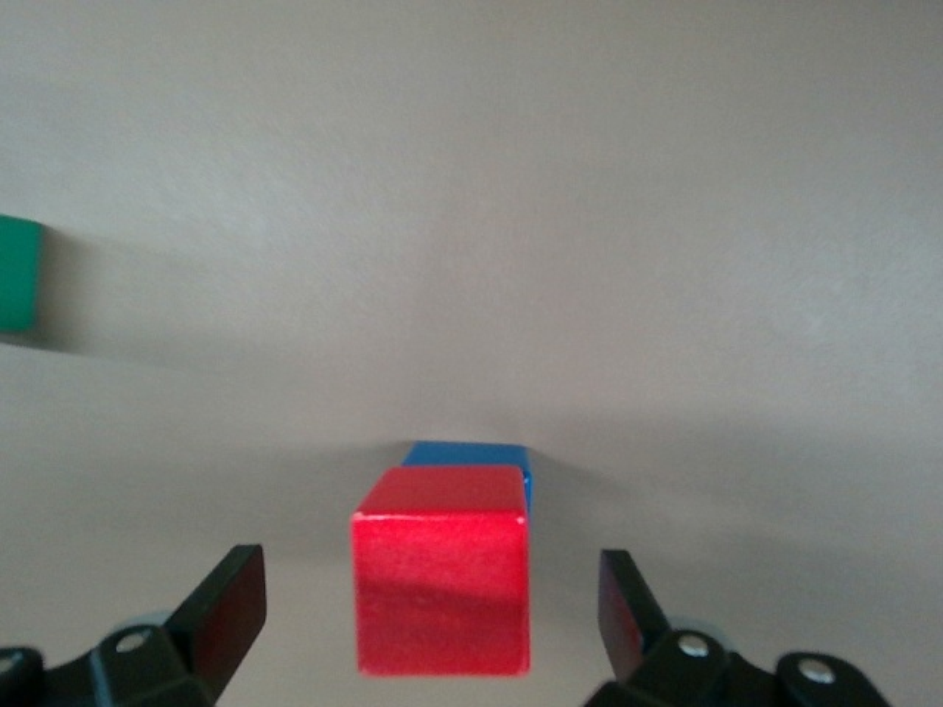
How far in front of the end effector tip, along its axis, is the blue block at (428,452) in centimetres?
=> The gripper's remaining advance to be level with the blue block at (428,452) is 7.7 centimeters.
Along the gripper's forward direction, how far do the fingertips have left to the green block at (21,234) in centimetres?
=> Depth-wise, along the approach, the green block at (21,234) lies in front of the fingers by 9.7 centimeters.
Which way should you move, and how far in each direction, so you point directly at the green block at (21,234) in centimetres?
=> The gripper is lined up with the green block at (21,234) once it moves 18.7 centimeters to the left and 10.2 centimeters up.
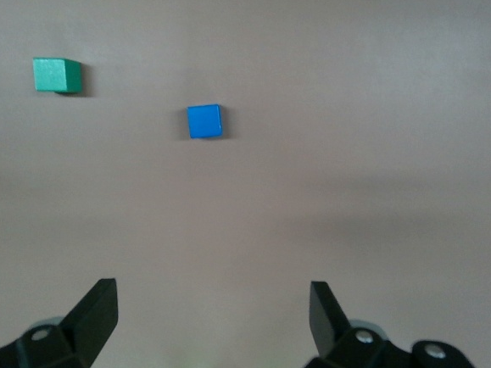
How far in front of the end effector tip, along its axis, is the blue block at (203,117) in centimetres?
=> The gripper's remaining advance to be level with the blue block at (203,117) is 36.4 centimeters.
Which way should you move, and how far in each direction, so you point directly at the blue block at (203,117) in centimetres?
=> The gripper is lined up with the blue block at (203,117) once it moves 4.0 centimeters to the left and 9.9 centimeters up.
